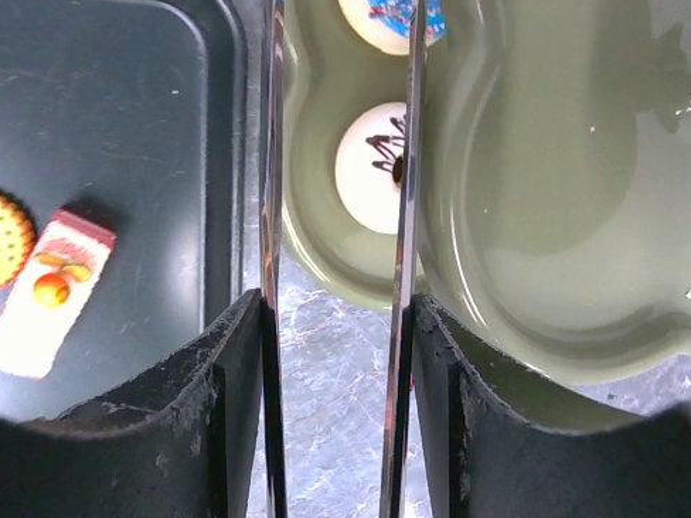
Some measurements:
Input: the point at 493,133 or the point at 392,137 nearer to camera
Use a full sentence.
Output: Between the point at 493,133 and the point at 392,137, the one closer to the camera is the point at 493,133.
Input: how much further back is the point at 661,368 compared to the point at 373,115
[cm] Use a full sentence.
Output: Depth-wise, the point at 661,368 exceeds the point at 373,115 by 16.5 centimeters.
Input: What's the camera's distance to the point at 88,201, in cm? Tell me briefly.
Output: The point at 88,201 sits 25.7 centimeters from the camera.
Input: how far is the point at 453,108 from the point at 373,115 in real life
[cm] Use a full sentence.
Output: The estimated distance from the point at 453,108 to the point at 373,115 is 11.9 centimeters.
